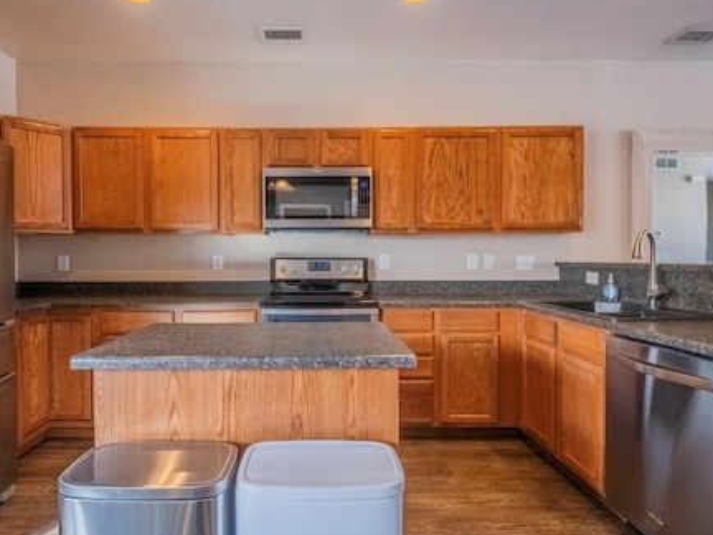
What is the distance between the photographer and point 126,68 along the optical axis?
3567 millimetres

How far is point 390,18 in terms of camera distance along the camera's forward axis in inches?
115

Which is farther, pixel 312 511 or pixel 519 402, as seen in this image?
pixel 519 402

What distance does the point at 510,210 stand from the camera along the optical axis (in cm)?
346

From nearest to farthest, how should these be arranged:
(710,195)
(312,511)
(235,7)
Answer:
1. (312,511)
2. (235,7)
3. (710,195)

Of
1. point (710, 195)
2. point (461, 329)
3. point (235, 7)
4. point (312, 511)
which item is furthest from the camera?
point (710, 195)

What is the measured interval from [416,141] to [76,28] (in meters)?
2.40

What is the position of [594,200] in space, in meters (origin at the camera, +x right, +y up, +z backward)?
(1.90, 0.54, -3.82)

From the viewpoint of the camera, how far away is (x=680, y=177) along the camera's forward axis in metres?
3.86

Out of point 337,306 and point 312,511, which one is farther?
point 337,306

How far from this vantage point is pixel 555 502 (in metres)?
2.49

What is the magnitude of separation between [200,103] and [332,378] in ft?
9.67

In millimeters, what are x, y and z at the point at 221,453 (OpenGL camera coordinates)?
(-369, -504, -1310)

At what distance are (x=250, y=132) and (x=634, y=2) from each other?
255 cm

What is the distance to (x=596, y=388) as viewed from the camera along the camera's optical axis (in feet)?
7.87

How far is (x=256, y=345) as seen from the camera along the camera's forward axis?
1515 millimetres

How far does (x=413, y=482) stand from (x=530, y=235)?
210 cm

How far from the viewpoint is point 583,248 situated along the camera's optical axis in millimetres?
3819

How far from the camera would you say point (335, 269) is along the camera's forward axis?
3.62 m

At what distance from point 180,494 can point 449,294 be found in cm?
281

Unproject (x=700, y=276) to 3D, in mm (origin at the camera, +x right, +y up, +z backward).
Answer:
(1765, -40, -2498)

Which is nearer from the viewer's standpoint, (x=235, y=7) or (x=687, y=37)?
(x=235, y=7)

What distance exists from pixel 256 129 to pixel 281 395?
7.86 feet
